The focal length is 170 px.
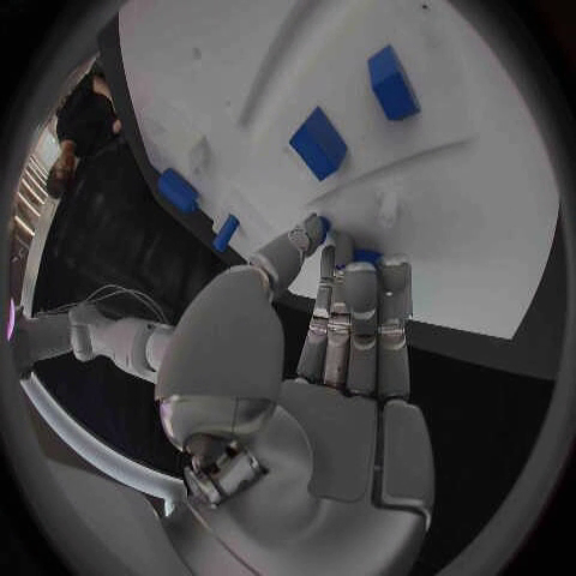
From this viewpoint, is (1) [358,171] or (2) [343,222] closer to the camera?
(1) [358,171]

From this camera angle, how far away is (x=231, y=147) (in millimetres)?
106

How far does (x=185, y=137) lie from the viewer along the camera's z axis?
0.100 metres

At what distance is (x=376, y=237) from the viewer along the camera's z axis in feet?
0.347

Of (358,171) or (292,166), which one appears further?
(292,166)

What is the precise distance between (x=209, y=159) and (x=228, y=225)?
0.063 meters

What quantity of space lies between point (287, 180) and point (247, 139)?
38 mm

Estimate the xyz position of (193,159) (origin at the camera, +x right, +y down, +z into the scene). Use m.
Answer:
(-0.090, -0.098, 0.119)

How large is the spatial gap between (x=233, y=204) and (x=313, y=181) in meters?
0.103

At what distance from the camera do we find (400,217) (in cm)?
8.1

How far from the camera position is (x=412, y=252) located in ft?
0.309

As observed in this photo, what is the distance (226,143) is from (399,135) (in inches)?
4.74

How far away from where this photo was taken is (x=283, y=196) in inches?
4.88

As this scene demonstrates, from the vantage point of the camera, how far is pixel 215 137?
4.06 inches

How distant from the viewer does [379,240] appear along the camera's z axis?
0.106 metres

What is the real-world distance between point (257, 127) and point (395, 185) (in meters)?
0.086

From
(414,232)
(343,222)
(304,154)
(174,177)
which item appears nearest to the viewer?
(304,154)

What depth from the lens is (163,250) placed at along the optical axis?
54.0 centimetres

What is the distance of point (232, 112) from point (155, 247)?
695mm

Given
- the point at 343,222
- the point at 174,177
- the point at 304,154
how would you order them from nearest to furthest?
1. the point at 304,154
2. the point at 343,222
3. the point at 174,177

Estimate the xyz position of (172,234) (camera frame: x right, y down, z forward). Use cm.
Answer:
(-46.7, -17.3, 53.8)

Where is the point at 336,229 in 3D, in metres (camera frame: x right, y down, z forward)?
(0.038, -0.038, 0.125)

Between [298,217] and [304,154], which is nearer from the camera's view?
[304,154]
